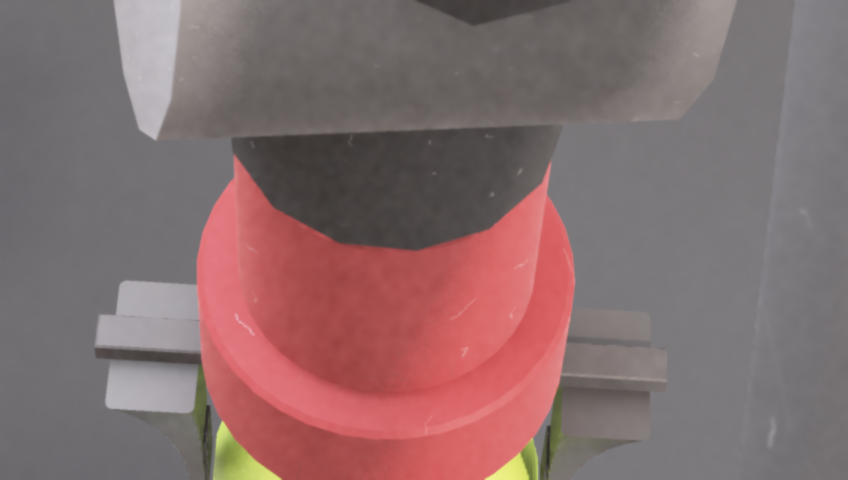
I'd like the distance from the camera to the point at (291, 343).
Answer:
about 0.577 m
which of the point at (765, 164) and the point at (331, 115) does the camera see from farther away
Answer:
the point at (765, 164)
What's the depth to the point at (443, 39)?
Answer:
about 0.456 m
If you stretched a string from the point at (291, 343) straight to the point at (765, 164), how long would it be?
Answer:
about 0.389 m
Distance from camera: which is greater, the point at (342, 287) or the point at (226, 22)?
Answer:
the point at (342, 287)
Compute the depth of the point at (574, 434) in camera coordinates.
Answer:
about 0.627 m
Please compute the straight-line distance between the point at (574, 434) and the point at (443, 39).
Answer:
about 0.190 m
